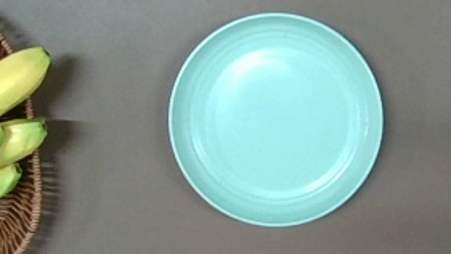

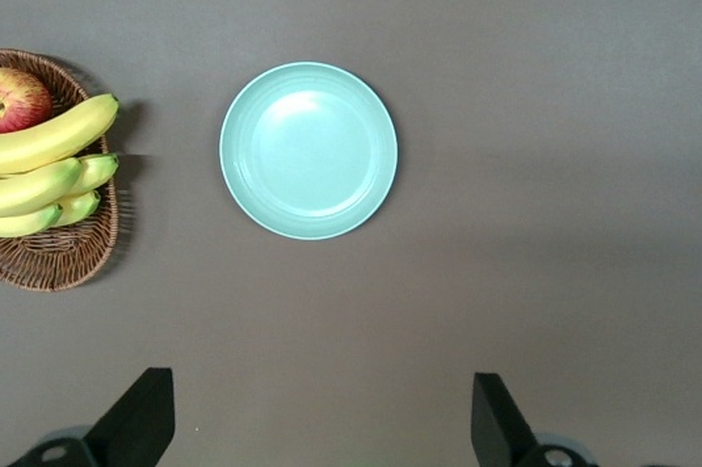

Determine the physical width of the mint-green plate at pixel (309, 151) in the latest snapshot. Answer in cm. Close to 19.9 cm.
